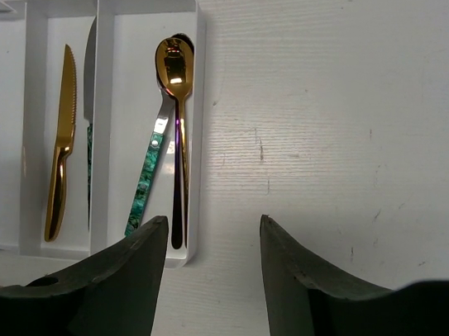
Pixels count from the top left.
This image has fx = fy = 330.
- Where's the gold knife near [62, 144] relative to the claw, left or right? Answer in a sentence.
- With respect to the fingers, the gold knife near [62, 144] is located on the left.
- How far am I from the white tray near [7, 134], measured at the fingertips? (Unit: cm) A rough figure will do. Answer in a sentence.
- The separation between the fingertips and the white tray near [7, 134] measures 34 cm.
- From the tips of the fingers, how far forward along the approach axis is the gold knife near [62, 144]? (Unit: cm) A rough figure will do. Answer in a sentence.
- Measured along the approach axis, the fingertips are short of the gold knife near [62, 144] by 18 cm.
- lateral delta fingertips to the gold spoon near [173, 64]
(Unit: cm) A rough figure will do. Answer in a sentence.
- The side-to-side move that centers the gripper on the gold spoon near [173, 64] is 5 cm to the left.
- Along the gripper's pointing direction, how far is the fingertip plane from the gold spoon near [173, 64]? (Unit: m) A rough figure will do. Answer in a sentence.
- Along where the gripper points, the separation between its tips and the gold spoon near [173, 64] is 0.21 m.
